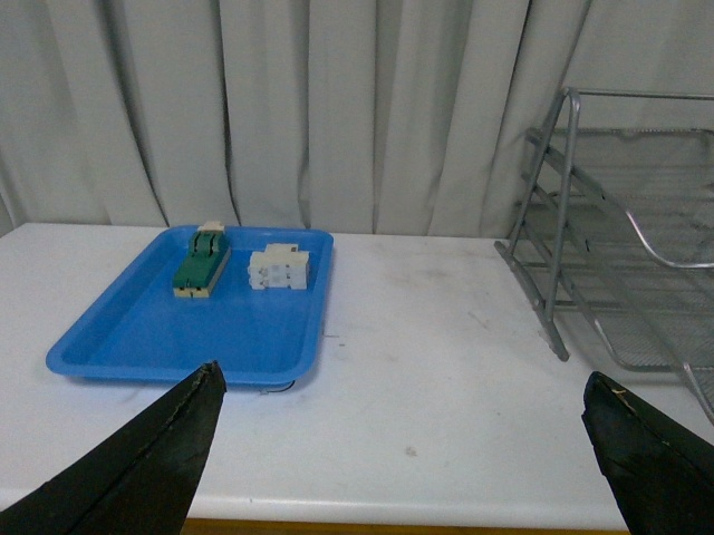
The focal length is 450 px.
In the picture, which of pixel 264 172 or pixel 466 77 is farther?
pixel 264 172

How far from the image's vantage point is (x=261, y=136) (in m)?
0.628

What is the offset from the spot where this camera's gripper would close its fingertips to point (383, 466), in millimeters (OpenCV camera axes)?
(13, 140, 271)

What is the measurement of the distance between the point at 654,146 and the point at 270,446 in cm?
63.7

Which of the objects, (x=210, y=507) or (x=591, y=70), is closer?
(x=210, y=507)

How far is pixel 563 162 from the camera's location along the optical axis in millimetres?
463

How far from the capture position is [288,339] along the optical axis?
506 millimetres

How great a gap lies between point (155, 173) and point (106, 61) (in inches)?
6.13

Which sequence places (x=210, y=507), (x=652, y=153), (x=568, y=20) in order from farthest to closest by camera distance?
(x=652, y=153) → (x=568, y=20) → (x=210, y=507)

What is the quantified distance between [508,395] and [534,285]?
0.655ft

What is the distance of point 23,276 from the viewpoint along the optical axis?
0.604m

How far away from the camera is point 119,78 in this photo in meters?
0.600

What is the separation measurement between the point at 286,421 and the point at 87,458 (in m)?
0.356

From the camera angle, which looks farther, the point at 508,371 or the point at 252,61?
the point at 252,61

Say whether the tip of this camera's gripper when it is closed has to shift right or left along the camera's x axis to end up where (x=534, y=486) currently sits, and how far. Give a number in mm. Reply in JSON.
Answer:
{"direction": "right", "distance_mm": 136}

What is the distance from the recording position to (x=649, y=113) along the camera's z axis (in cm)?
60.3

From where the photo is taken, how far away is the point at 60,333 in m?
0.507

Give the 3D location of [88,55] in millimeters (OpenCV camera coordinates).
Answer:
(-348, -285, 572)

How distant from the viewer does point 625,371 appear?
1.572ft

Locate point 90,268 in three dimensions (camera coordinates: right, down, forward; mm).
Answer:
(-377, -9, 627)

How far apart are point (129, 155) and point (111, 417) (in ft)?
1.337

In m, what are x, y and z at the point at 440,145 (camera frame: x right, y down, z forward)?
(0.121, -0.188, 0.648)

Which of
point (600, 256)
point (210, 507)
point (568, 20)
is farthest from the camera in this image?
point (568, 20)

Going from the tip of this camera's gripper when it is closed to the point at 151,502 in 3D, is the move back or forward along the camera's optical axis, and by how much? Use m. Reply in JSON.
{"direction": "back", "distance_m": 0.029}

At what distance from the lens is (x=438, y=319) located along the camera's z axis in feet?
1.806

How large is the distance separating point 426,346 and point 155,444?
0.451 meters

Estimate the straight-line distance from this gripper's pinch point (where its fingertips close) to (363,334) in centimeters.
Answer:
42.0
